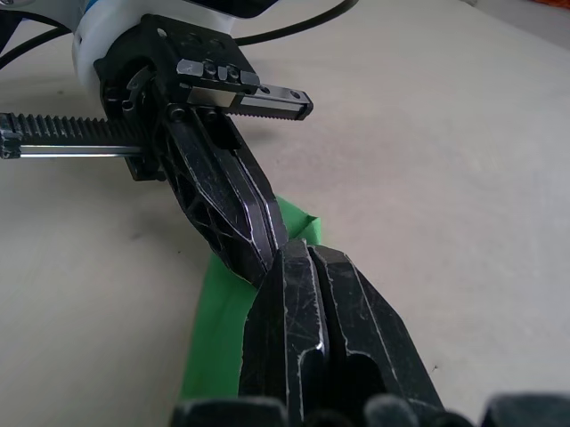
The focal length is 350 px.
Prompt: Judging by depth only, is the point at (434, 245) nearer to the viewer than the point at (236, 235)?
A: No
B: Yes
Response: A

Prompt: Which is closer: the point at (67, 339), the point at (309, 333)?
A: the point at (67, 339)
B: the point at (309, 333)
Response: B

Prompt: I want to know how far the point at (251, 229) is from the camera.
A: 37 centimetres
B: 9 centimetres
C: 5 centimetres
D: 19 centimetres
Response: B

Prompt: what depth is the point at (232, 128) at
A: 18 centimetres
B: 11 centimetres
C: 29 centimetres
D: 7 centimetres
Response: B

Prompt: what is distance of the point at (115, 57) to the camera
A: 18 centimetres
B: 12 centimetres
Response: B

